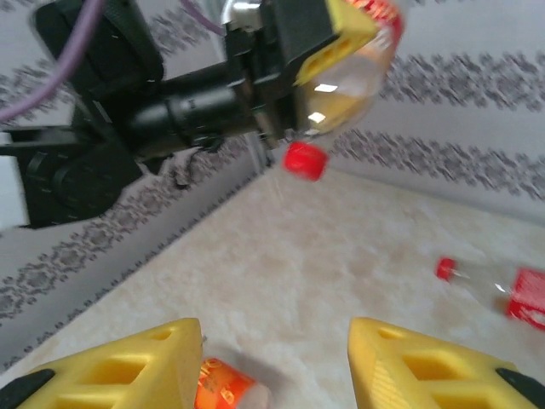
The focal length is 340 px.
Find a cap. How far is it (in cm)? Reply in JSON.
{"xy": [305, 161], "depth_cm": 22.4}
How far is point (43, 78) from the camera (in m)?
0.51
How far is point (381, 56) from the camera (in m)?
0.22
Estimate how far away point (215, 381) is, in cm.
36.3
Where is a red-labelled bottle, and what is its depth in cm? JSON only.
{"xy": [512, 290], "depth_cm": 36.2}
